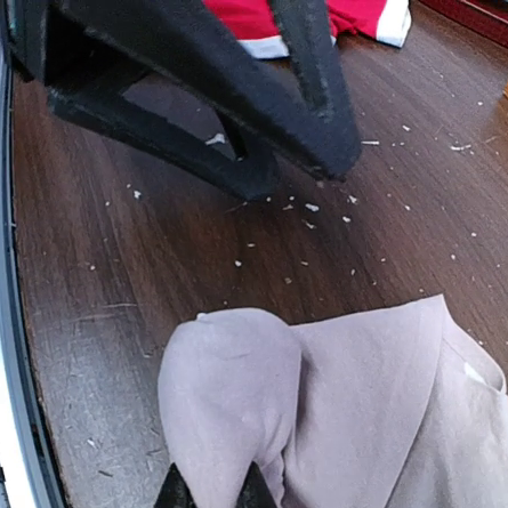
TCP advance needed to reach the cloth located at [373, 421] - 1 cm
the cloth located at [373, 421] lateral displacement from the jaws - 5 cm right
